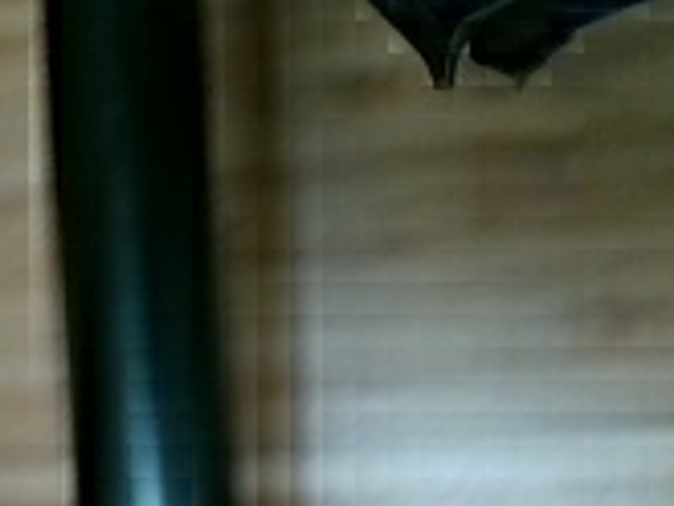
Query: What's the camera depth reading for the bar seen at (140, 295)?
1. 0.295 meters 2. 0.156 meters 3. 0.558 meters 4. 1.056 meters
Result: 2.
Query: please estimate depth for the surface at (46, 42)
1. 0.244 meters 2. 0.163 meters 3. 0.109 meters
Result: 2.
Query: Estimate the distance between the camera and the surface at (30, 169).
1. 0.311 meters 2. 0.159 meters 3. 0.222 meters
Result: 3.
Query: I'd like the distance from the camera to the surface at (406, 430).
1. 0.097 meters 2. 0.045 meters 3. 0.456 meters 4. 0.211 meters
Result: 4.
Query: Is the distance from the camera to the surface at (520, 389) greater than the distance to the surface at (104, 397)?
1. Yes 2. No
Result: 1.
Query: Estimate the distance that separates the surface at (104, 397) and the surface at (406, 430).
1. 0.144 meters 2. 0.295 meters 3. 0.070 meters 4. 0.034 meters
Result: 3.
Query: Report the point-to-point distance between the surface at (30, 169) and the surface at (537, 344).
1. 0.093 meters 2. 0.040 meters 3. 0.061 meters
Result: 1.
Query: From the camera, how far is the surface at (14, 324)?
1. 0.455 meters 2. 0.946 meters 3. 0.219 meters
Result: 3.
